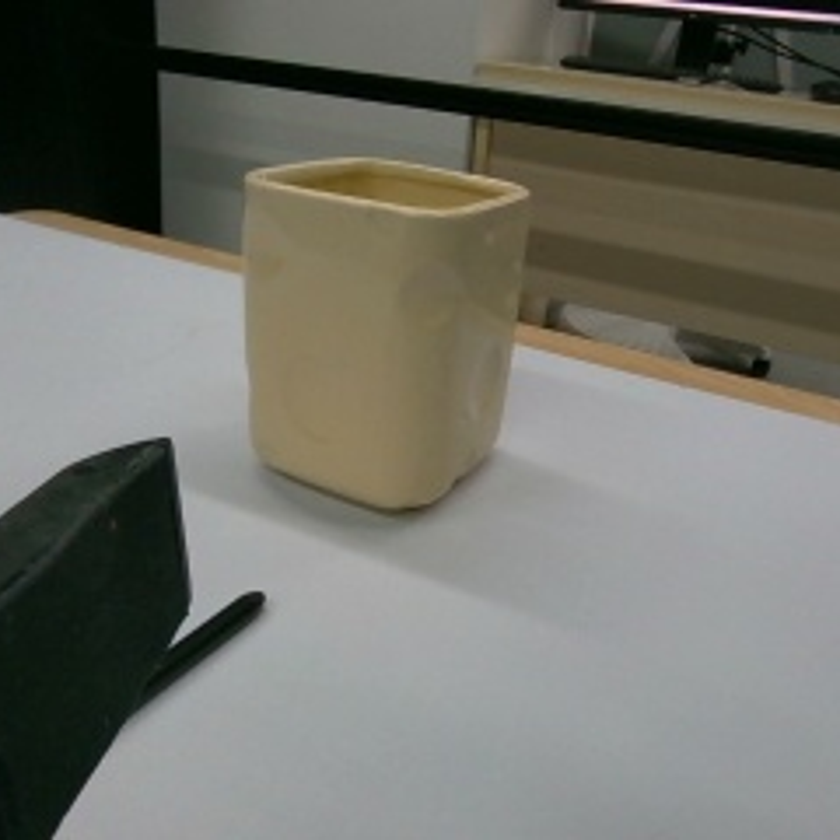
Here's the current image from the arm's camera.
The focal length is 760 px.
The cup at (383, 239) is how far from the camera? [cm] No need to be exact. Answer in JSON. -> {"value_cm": 22}
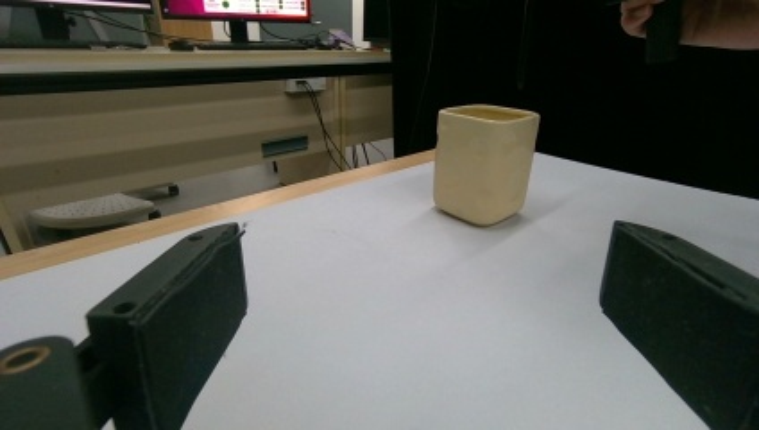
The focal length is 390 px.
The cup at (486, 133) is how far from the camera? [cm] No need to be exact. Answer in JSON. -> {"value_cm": 36}
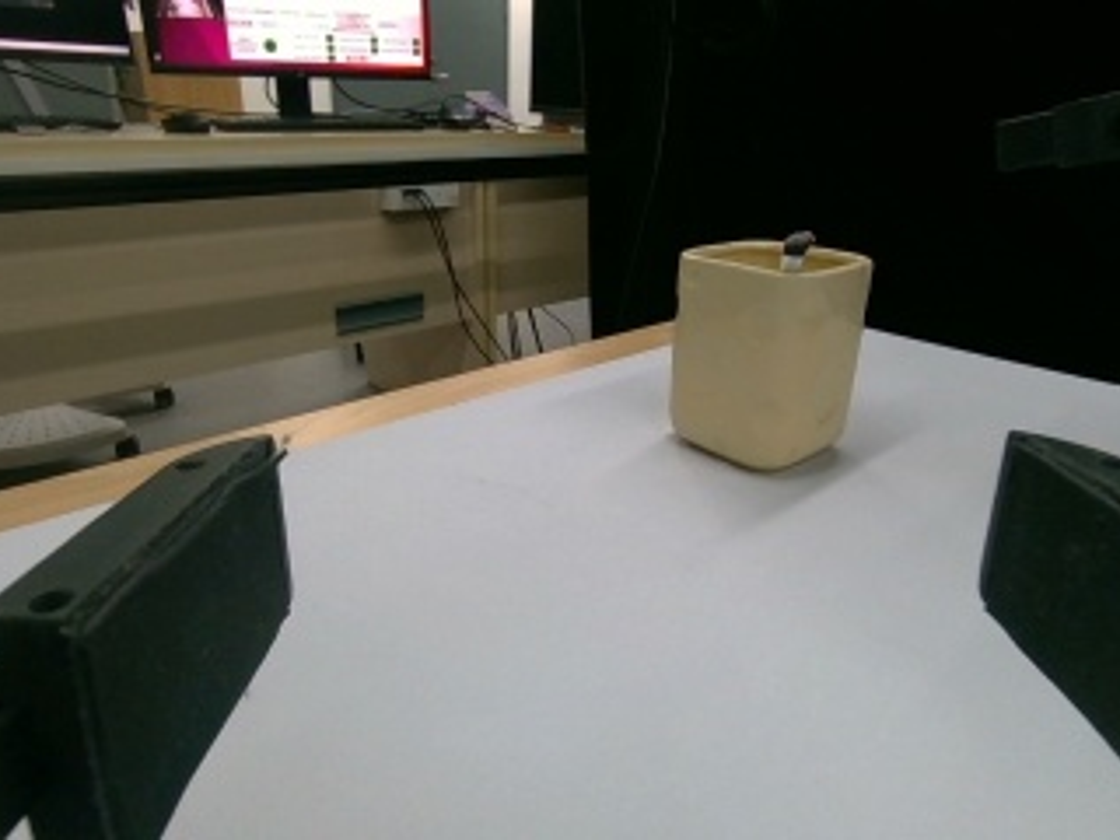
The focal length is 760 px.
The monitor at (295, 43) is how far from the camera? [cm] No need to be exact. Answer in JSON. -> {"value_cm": 163}
